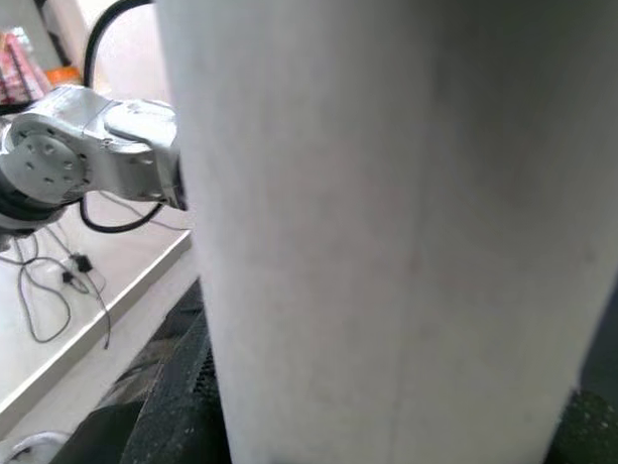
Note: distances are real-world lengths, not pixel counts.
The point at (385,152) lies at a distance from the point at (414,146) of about 3 millimetres.
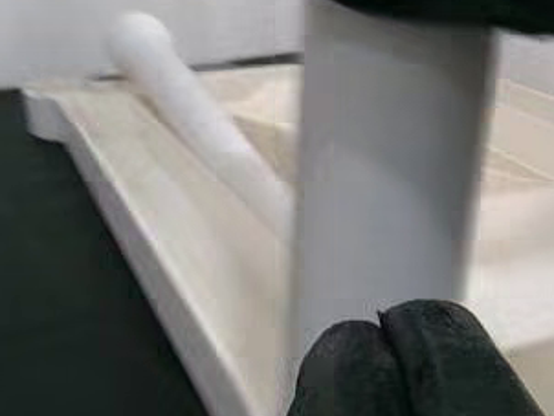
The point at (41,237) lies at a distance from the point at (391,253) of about 253 millimetres.
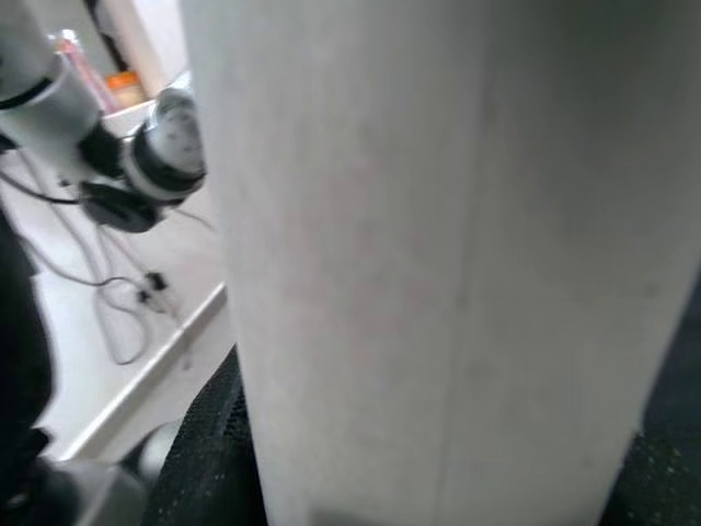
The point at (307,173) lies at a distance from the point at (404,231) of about 12 millimetres.
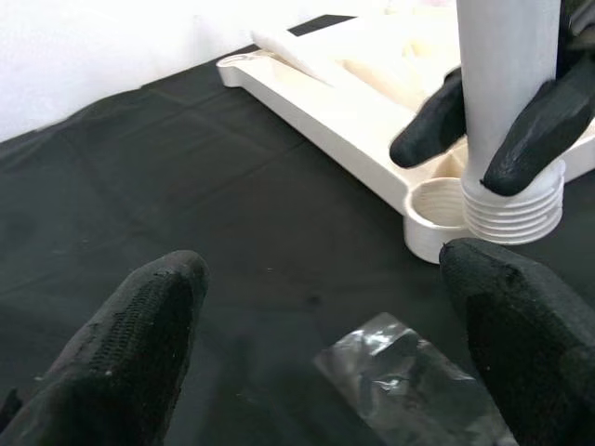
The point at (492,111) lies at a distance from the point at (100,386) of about 165 millimetres.
